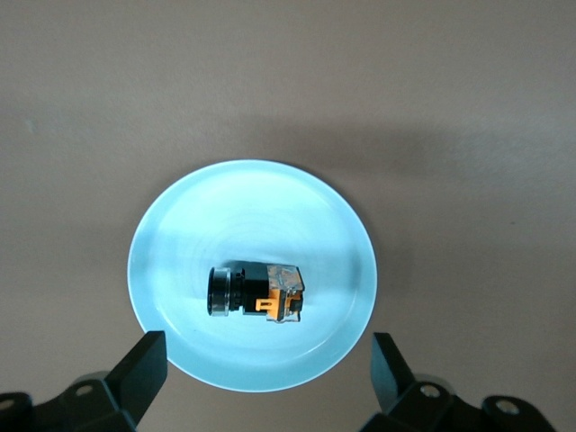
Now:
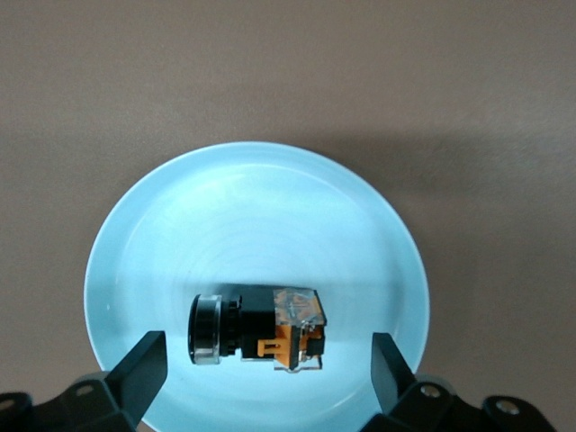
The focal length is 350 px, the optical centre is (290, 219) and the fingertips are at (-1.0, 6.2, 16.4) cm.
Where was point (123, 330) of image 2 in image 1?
[154, 292]
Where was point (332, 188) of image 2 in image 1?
[312, 193]
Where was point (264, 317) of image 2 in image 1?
[261, 283]
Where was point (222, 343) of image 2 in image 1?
[231, 301]
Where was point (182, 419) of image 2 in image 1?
[197, 360]
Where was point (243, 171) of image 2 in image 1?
[248, 178]
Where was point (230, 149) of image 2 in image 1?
[239, 165]
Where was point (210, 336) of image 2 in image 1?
[223, 295]
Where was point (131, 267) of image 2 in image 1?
[162, 247]
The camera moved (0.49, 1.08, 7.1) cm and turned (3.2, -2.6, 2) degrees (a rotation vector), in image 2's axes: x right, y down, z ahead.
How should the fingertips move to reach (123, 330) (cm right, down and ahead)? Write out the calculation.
Same point in image 1: (154, 292)
Lens distortion: small
Corrected for the turn = (154, 292) rotated by (-3.2, 2.6, -2) degrees = (173, 316)
Shift in x = 173 − 123 = 50 px
Pixels from centre = 173 − 290 = -117 px
Depth = (focal length × move right − pixels from centre × move ahead) / shift = (350 × 0.49 − (-117) × 7.1) / 50 = (171.5 − (-830.7)) / 50 = 1002.2 / 50 = 20.0 cm
Right of the camera = (x − centre x) × depth / focal length = (123 − 290) × 20.0 / 350 = -9.5 cm
Down from the camera = (y − centre y) × depth / focal length = (330 − 219) × 20.0 / 350 = 6.3 cm
Offset = (right, down, depth) − fingertips = (-9.5, 6.3, 20.0) − (-1.0, 6.2, 16.4) = (-8.5, 0.1, 3.6) cm
Is that point where the fingertips would close? no
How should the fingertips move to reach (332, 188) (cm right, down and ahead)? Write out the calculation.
Same point in image 1: (312, 193)
Lens distortion: small
Corrected for the turn = (312, 193) rotated by (-3.2, 2.6, -2) degrees = (327, 212)
Shift in y = 212 − 188 = 24 px
Pixels from centre = 212 − 219 = -7 px
Depth = (focal length × move down − pixels from centre × move ahead) / shift = (350 × 1.08 − (-7) × 7.1) / 24 = (378 − (-49.7)) / 24 = 427.7 / 24 = 17.8 cm
Right of the camera = (x − centre x) × depth / focal length = (332 − 290) × 17.8 / 350 = 2.1 cm
Down from the camera = (y − centre y) × depth / focal length = (188 − 219) × 17.8 / 350 = -1.6 cm
Offset = (right, down, depth) − fingertips = (2.1, -1.6, 17.8) − (-1.0, 6.2, 16.4) = (3.1, -7.8, 1.4) cm
Is that point where the fingertips would close? no
